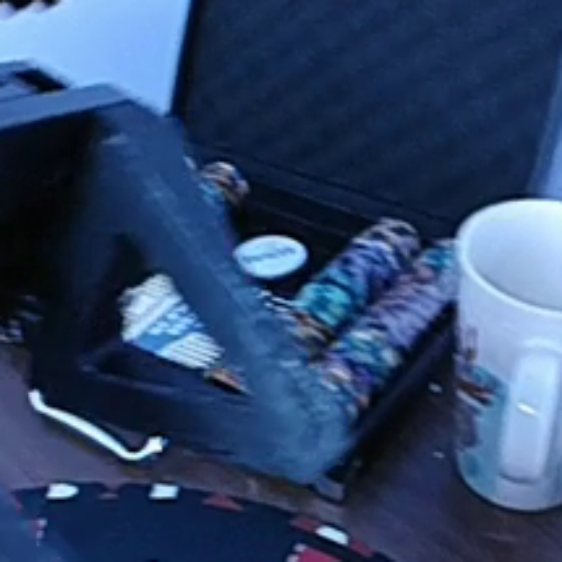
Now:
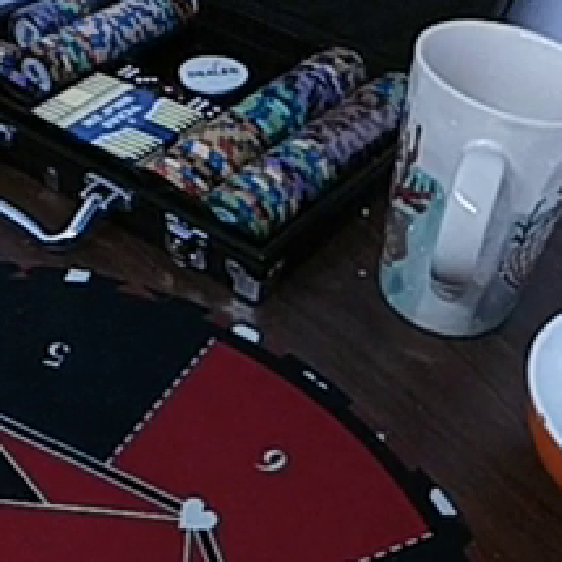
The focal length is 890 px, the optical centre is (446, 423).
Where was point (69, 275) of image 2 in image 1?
[155, 492]
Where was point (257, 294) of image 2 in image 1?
[339, 493]
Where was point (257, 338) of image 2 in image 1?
[344, 539]
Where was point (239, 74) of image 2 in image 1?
[296, 254]
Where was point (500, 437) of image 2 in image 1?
out of view
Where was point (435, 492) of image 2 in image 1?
out of view
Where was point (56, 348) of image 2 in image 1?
out of view
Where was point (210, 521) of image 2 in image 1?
out of view
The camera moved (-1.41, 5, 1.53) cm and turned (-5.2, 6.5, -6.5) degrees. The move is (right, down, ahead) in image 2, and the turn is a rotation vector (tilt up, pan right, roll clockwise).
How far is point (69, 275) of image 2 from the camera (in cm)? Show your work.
Same point in image 1: (155, 492)
Lens distortion: too large to triangulate
Depth by eye: about 41.6 cm
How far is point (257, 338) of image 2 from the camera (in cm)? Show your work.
Same point in image 1: (344, 539)
Lens distortion: small
With the camera's turn undone = (344, 539) rotated by (5.2, -6.5, 6.5) degrees = (233, 441)
Shift in y = 441 - 338 = 103 px
Pixels from centre = 441 - 423 = 18 px
Depth = (focal length * move down - pixels from centre * move ahead) / shift = (890 * 5 - 18 * 1.53) / 103 = (4450 - 27.54) / 103 = 4422.46 / 103 = 42.9 cm
